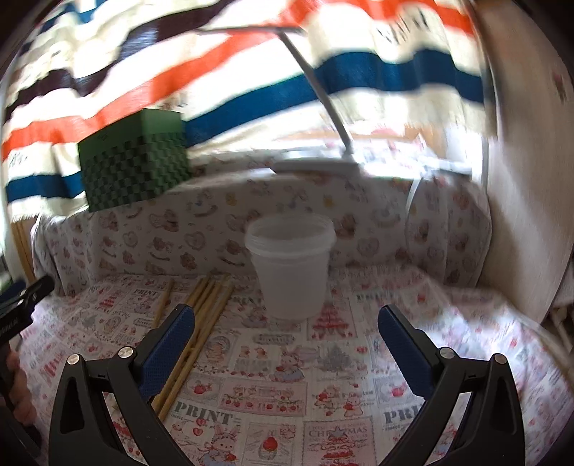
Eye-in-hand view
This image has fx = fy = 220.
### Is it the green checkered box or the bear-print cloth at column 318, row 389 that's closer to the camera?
bear-print cloth

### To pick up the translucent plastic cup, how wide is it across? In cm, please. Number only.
7.6

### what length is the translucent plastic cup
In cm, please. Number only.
13.1

